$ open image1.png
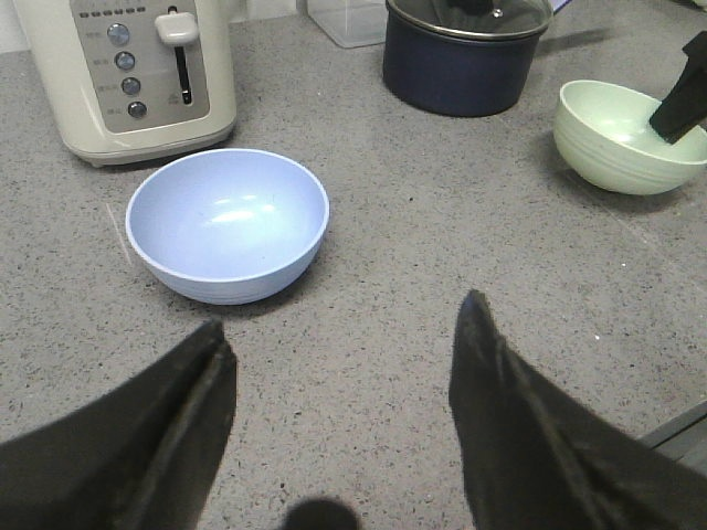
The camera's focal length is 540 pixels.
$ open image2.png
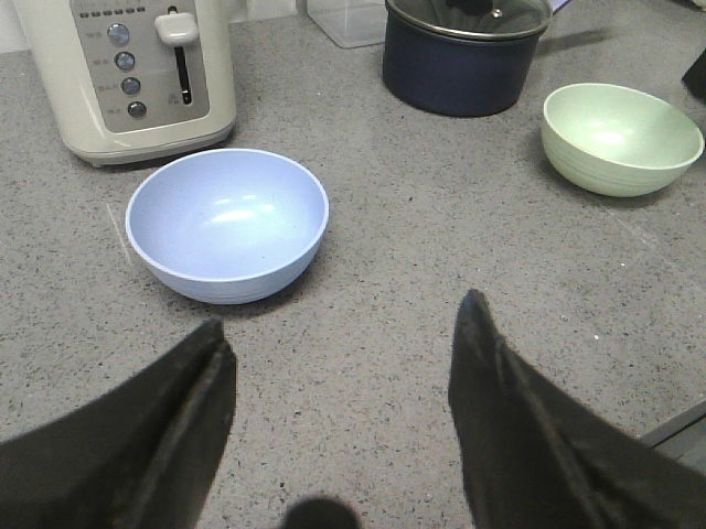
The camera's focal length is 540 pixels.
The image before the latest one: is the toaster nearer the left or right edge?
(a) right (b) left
(b) left
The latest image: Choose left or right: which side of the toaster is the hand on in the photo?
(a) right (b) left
(a) right
